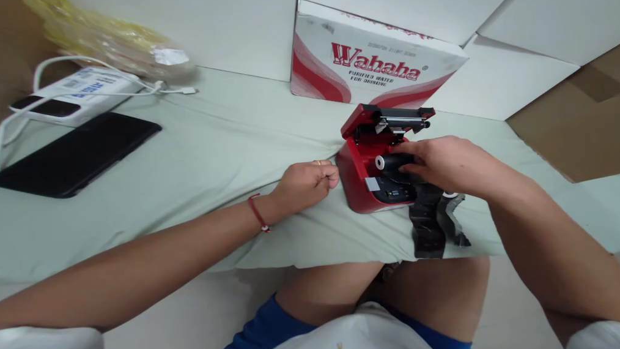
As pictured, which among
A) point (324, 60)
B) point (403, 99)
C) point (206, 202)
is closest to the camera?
point (206, 202)

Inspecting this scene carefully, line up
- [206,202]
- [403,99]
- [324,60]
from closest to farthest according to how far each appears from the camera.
[206,202] → [324,60] → [403,99]

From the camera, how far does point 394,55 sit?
32.9 centimetres

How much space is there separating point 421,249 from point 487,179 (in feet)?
0.69

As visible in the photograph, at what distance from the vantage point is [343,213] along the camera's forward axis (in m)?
0.32

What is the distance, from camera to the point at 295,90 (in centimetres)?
43.8

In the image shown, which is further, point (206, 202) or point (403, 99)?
point (403, 99)

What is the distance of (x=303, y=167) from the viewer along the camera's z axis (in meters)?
0.27

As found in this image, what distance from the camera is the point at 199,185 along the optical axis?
32.2cm

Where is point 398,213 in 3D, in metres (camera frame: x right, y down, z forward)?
(0.158, 0.093, 0.328)

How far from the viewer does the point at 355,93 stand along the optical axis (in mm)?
432

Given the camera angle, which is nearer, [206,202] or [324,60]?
[206,202]

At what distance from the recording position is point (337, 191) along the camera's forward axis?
338 mm

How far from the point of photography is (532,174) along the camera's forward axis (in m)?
0.49

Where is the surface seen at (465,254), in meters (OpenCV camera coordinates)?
(0.268, 0.184, 0.300)

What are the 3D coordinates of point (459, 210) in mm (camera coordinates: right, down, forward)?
(296, 95, 341)

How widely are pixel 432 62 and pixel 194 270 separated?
569 millimetres

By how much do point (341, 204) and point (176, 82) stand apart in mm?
435

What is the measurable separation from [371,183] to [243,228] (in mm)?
168

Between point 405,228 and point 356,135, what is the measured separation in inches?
8.76

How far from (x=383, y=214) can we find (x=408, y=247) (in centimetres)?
7.7

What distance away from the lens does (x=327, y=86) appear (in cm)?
41.8
